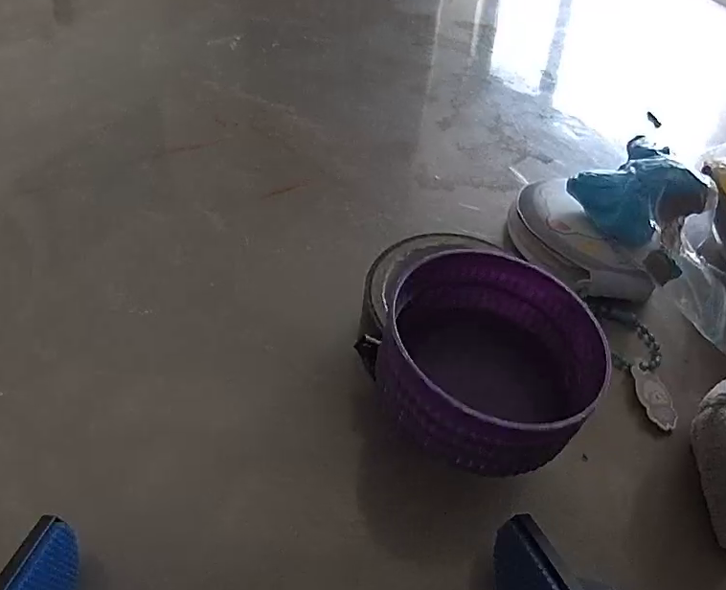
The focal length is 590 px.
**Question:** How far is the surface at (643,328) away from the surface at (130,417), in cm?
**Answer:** Best guess: 14.7 centimeters.

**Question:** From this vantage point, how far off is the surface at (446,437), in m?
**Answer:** Roughly 0.112 meters.

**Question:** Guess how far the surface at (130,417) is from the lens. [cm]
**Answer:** It's about 13.0 centimeters away.

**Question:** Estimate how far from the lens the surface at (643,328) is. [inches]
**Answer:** It's roughly 6.6 inches from the lens.

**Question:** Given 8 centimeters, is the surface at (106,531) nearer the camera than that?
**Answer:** No.

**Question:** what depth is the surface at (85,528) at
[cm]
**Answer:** The surface at (85,528) sits about 10.9 centimeters away.

